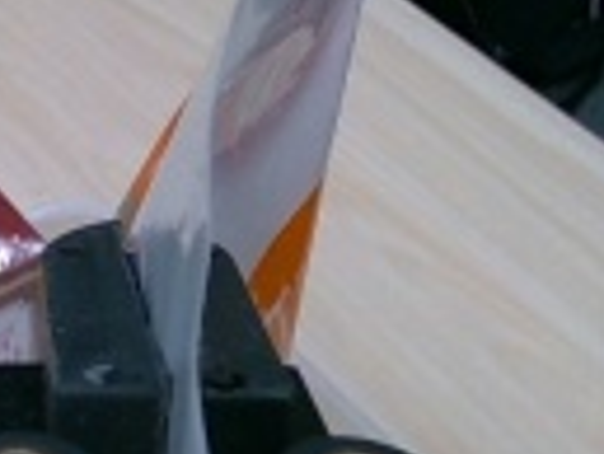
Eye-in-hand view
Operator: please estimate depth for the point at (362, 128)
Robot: ~43 cm
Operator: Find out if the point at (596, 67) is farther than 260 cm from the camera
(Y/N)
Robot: N
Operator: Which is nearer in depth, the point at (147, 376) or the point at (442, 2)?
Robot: the point at (147, 376)
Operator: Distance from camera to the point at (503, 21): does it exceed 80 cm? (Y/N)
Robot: Y
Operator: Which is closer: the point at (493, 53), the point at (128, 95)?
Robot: the point at (128, 95)
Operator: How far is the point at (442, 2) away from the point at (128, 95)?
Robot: ~118 cm
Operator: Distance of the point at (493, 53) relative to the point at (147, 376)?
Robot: ~150 cm
